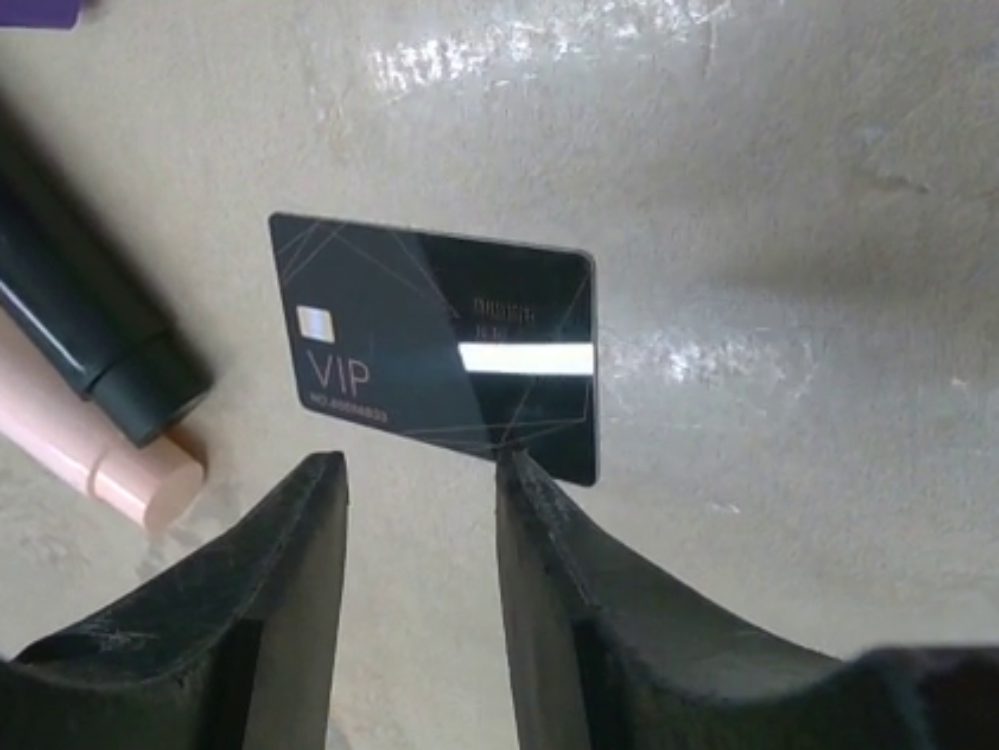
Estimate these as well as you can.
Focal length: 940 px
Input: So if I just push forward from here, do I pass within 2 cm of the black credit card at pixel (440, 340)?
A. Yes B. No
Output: B
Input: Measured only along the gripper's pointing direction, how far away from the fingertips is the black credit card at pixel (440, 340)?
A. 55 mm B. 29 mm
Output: A
